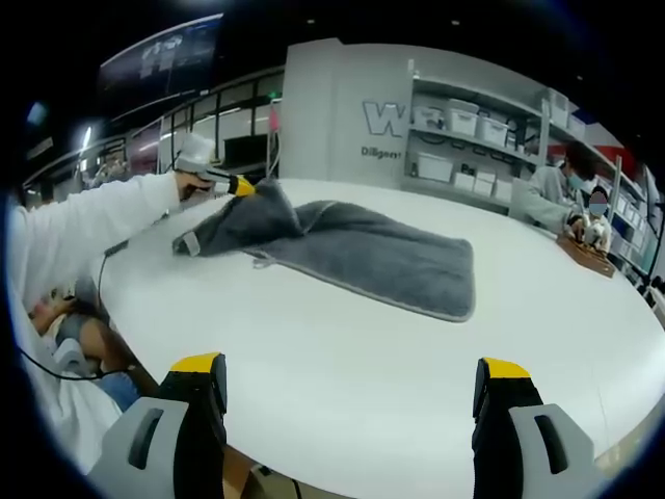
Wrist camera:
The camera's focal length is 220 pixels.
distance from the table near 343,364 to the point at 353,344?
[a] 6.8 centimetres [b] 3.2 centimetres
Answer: b
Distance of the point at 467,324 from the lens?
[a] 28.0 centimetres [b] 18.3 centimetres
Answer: a
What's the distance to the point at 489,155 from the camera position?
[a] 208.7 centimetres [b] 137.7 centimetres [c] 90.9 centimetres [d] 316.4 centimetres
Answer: a
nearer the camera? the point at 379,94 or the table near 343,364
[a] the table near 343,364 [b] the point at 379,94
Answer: a
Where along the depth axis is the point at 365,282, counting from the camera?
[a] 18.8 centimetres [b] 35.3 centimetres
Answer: b
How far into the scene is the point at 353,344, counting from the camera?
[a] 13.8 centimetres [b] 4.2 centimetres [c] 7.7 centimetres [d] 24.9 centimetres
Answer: d
